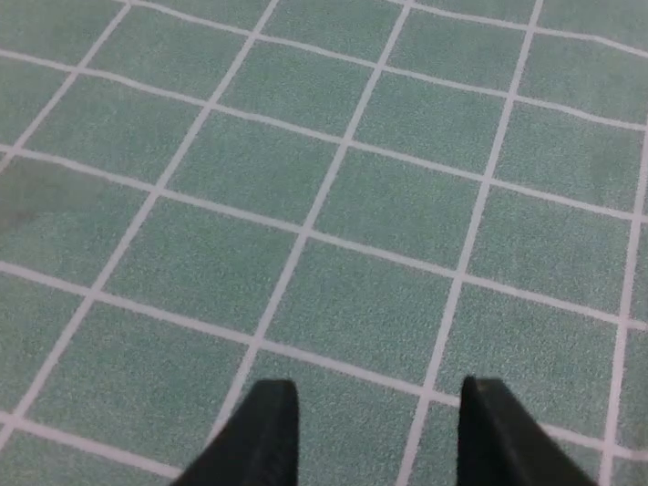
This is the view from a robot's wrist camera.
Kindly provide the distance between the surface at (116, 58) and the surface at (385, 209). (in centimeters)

11.7

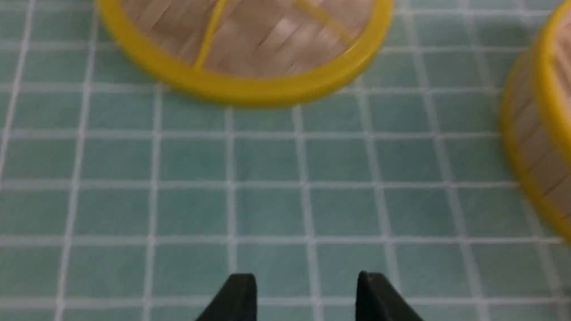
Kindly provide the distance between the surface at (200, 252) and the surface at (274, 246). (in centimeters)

4.6

